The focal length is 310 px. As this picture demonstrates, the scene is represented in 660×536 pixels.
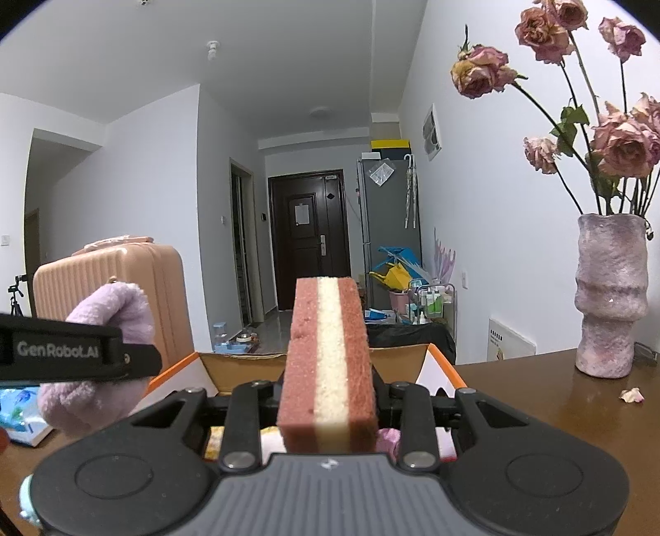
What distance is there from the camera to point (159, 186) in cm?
244.3

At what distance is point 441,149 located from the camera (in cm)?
177.3

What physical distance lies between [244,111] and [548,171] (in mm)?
3715

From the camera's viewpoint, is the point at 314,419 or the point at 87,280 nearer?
the point at 314,419

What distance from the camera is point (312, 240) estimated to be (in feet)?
15.286

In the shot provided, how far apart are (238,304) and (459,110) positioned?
2925mm

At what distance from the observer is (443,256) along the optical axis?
2.071m

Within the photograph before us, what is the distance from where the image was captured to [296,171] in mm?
4465

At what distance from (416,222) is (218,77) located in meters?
2.400

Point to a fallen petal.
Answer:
(631, 394)

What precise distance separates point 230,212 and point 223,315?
1.185 m

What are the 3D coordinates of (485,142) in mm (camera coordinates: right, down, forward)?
(681, -685, 1104)

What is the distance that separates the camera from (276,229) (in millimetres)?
4675

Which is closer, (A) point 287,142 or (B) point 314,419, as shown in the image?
(B) point 314,419

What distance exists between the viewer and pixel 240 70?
2.186 metres

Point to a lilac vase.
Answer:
(610, 297)

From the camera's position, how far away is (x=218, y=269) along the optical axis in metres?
2.925

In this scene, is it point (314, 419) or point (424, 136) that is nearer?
point (314, 419)

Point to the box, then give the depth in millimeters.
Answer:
[247,371], 405 millimeters

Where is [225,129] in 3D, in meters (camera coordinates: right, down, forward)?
(-1.206, -1.925, 2.991)
